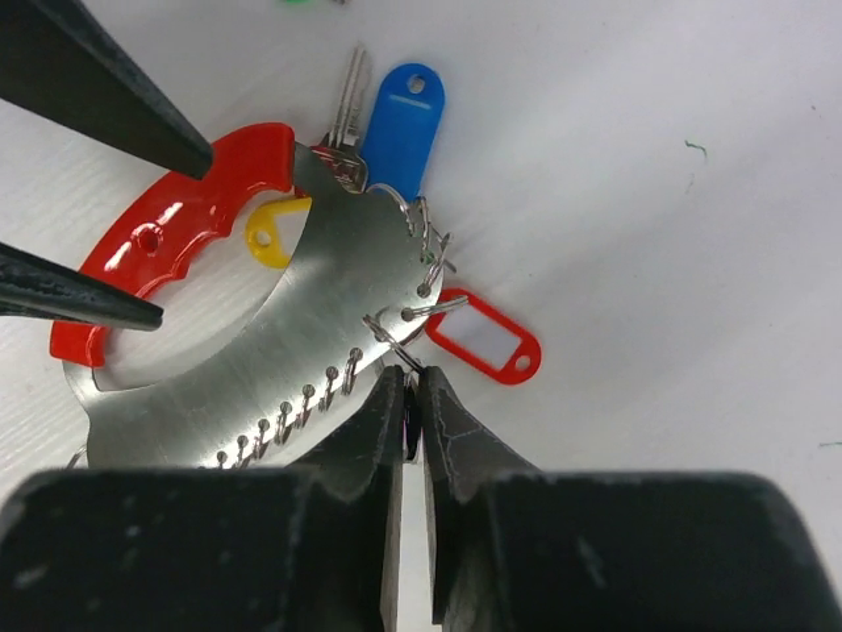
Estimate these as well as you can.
<question>How wide is the blue-tagged key from the gripper's point of view?</question>
<answer>2.1 cm.</answer>
<question>How long would the blue-tagged key be if I held it up to a ruler?</question>
<answer>3.9 cm.</answer>
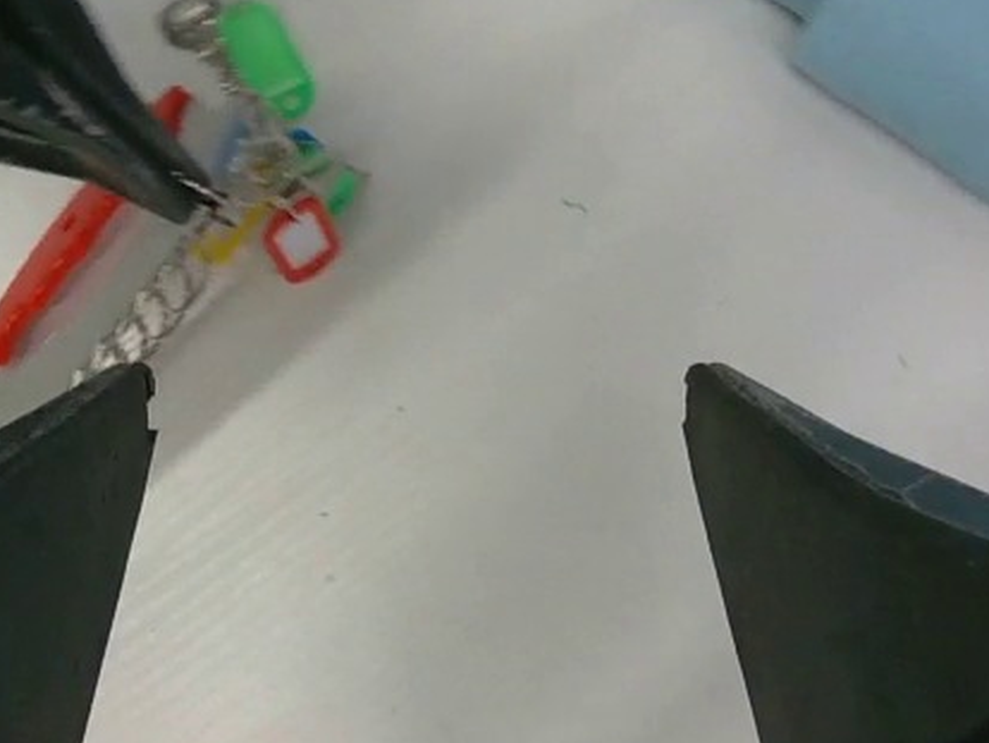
<question>How wide is the green-tagged key at x=268, y=63 from the gripper's point of view?</question>
<answer>2.1 cm.</answer>
<question>How long would the green-tagged key at x=268, y=63 be if I held it up to a ruler?</question>
<answer>4.7 cm.</answer>
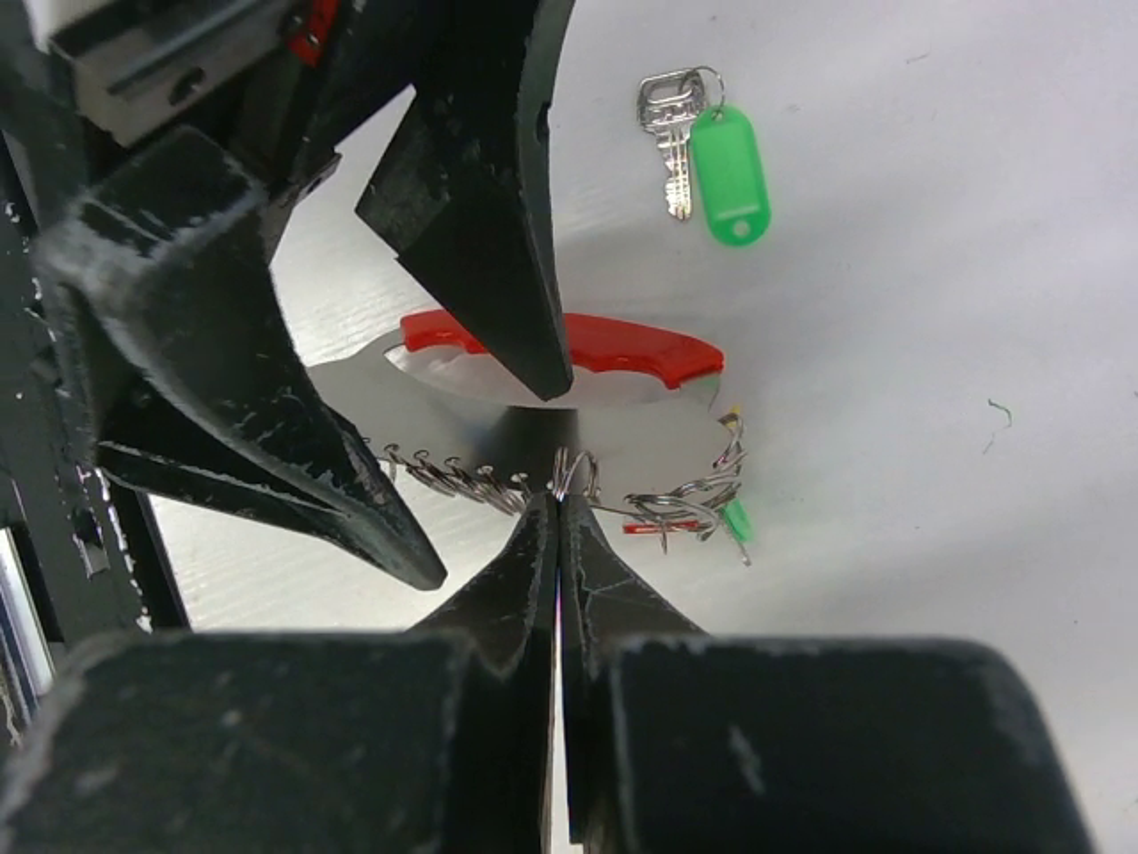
<question>How wide is the green key tag at x=724, y=150 from the gripper's point of view?</question>
<answer>2.2 cm.</answer>
<question>How long would the green key tag at x=724, y=150 be if I held it up to a ruler?</question>
<answer>4.8 cm.</answer>
